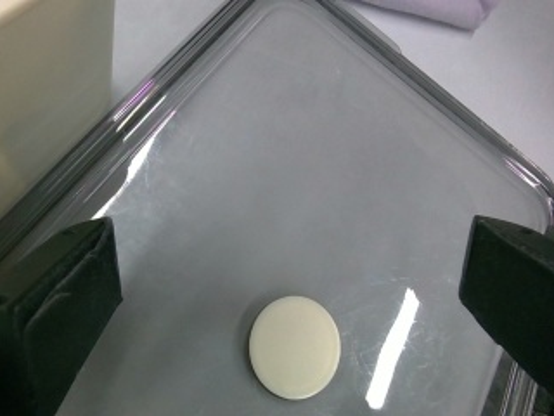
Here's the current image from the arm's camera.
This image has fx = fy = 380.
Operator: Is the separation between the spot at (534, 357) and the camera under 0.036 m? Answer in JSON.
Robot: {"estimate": false}
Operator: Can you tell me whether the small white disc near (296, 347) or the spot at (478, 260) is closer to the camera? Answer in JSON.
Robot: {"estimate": "spot at (478, 260)"}
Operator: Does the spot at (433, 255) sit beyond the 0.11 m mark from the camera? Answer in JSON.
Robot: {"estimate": true}
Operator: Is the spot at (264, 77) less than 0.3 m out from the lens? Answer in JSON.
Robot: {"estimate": true}
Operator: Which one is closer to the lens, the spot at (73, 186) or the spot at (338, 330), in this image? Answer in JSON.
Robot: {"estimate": "spot at (73, 186)"}
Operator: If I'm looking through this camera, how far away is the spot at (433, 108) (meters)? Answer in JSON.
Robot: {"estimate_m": 0.198}
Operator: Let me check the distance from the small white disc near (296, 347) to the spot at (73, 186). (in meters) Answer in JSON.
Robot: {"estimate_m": 0.097}
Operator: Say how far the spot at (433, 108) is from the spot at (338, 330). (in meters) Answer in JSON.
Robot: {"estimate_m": 0.125}
